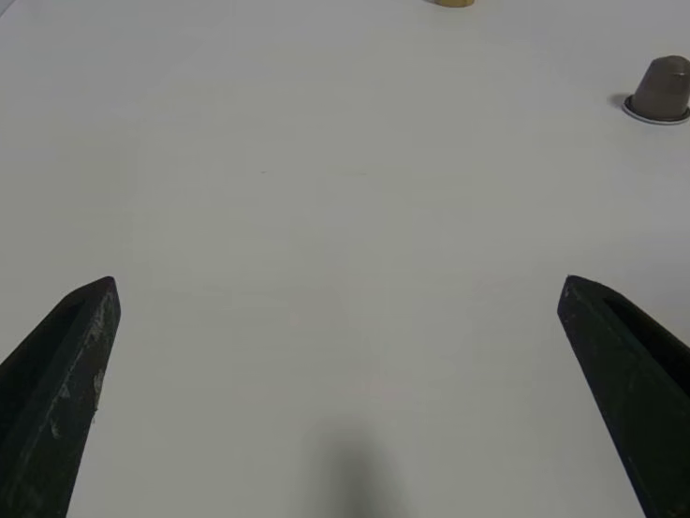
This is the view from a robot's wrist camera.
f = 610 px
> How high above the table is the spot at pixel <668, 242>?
It's 0.0 centimetres up.
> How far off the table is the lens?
The camera is at 18.3 centimetres.
